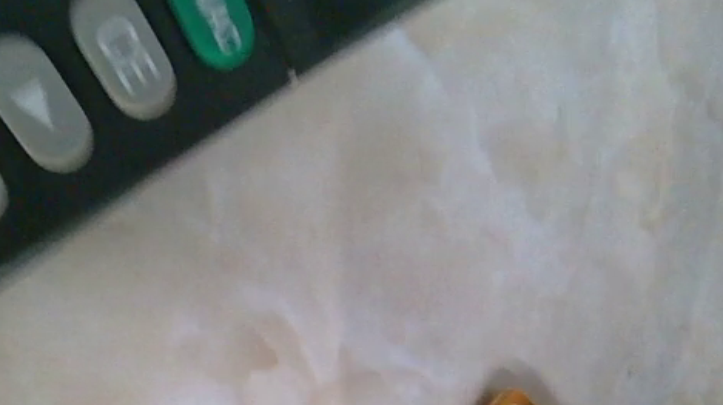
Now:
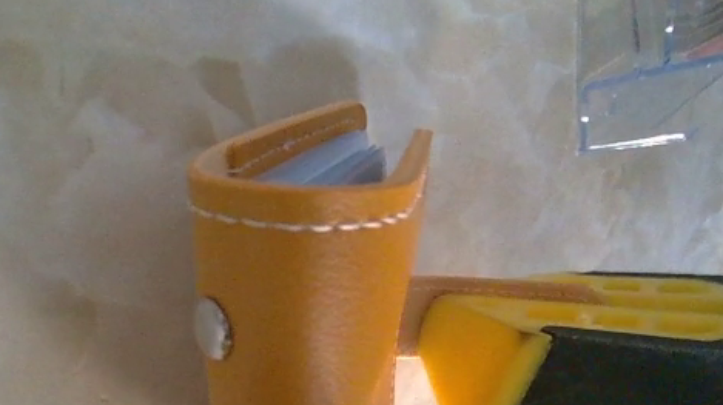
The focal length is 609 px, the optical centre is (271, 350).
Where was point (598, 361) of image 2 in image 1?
out of view
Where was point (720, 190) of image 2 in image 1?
out of view
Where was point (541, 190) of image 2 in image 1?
out of view
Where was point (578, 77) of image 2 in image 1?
out of view
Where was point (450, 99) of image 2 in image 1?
out of view
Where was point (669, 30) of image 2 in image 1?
out of view
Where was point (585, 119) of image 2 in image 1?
out of view
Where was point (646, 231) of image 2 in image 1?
out of view
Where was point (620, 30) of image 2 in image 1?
out of view
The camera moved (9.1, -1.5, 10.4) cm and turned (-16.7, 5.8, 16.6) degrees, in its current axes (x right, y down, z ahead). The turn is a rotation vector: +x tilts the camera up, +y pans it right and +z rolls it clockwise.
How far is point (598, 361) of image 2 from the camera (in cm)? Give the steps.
In image 1: out of view, so can't triangulate
Depth ≈ 10.2 cm
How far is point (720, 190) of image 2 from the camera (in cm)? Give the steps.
In image 1: out of view, so can't triangulate
Depth ≈ 30.1 cm
